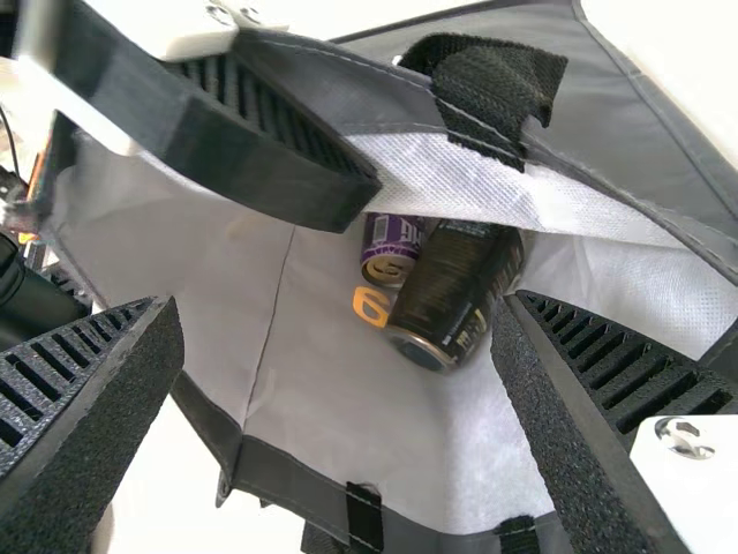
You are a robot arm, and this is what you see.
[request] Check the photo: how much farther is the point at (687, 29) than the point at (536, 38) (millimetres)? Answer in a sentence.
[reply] The range offset of the point at (687, 29) beyond the point at (536, 38) is 44 millimeters.
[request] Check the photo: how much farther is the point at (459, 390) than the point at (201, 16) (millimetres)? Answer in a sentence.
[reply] The range offset of the point at (459, 390) beyond the point at (201, 16) is 217 millimeters.
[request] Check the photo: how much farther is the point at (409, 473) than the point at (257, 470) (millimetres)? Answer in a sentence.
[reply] The range offset of the point at (409, 473) beyond the point at (257, 470) is 71 millimeters.
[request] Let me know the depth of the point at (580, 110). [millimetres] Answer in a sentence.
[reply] The estimated depth of the point at (580, 110) from the camera is 212 millimeters.
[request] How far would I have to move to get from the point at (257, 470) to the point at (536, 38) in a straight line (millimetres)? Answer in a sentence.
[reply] The direct distance between the point at (257, 470) and the point at (536, 38) works out to 305 millimeters.
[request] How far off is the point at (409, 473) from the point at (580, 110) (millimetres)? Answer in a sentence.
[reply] Measured in 3D, the distance from the point at (580, 110) to the point at (409, 473) is 230 millimeters.
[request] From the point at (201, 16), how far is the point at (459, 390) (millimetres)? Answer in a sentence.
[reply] As the crow flies, the point at (201, 16) to the point at (459, 390) is 289 millimeters.
